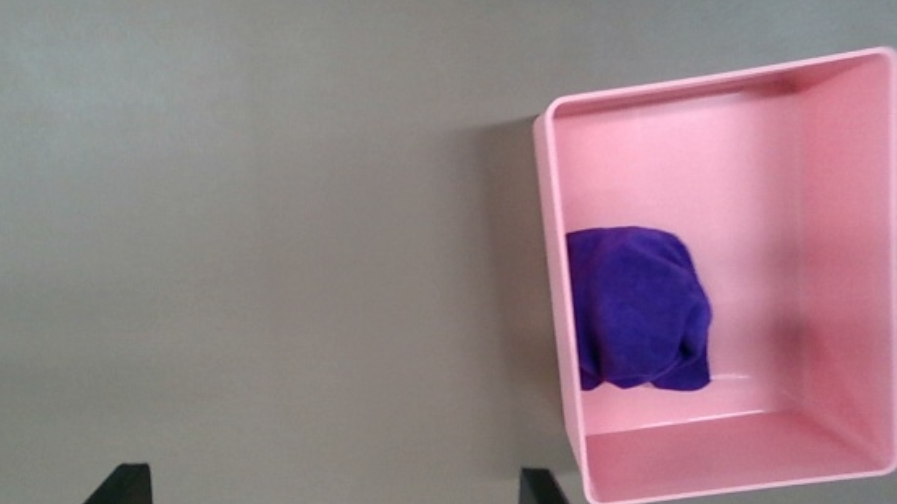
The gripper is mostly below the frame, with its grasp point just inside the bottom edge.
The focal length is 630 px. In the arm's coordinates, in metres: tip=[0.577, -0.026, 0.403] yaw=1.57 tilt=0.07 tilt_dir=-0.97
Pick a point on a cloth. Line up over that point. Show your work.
Cloth: pixel (637, 307)
Going straight down, the gripper lands at: (391, 251)
Error right in the image ≈ 0.204 m
Error up in the image ≈ -0.041 m
Image right, in the arm's axes = (cos(yaw), sin(yaw)) = (cos(1.57), sin(1.57)) = (0.001, 1.000)
Image up, in the arm's axes = (-sin(yaw), cos(yaw)) = (-1.000, 0.001)
Move = error right · image right + error up · image up = 0.204 · (0.001, 1.000) + (-0.041) · (-1.000, 0.001) = (0.041, 0.204) m
Target = tip + move = (0.577, -0.026) + (0.041, 0.204) = (0.618, 0.178) m
Distance to move = √(0.041² + 0.204²) = 0.208 m
Lined up to begin with (within 0.02 m)? 0.208 ≥ 0.02, so no
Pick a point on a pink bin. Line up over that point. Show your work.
Pink bin: pixel (566, 349)
Going straight down, the gripper lands at: (391, 251)
Error right in the image ≈ 0.140 m
Error up in the image ≈ -0.069 m
Image right, in the arm's axes = (cos(yaw), sin(yaw)) = (cos(1.57), sin(1.57)) = (0.001, 1.000)
Image up, in the arm's axes = (-sin(yaw), cos(yaw)) = (-1.000, 0.001)
Move = error right · image right + error up · image up = 0.140 · (0.001, 1.000) + (-0.069) · (-1.000, 0.001) = (0.069, 0.140) m
Target = tip + move = (0.577, -0.026) + (0.069, 0.140) = (0.646, 0.114) m
Distance to move = √(0.069² + 0.140²) = 0.156 m
Lined up to begin with (within 0.02 m)? 0.156 ≥ 0.02, so no
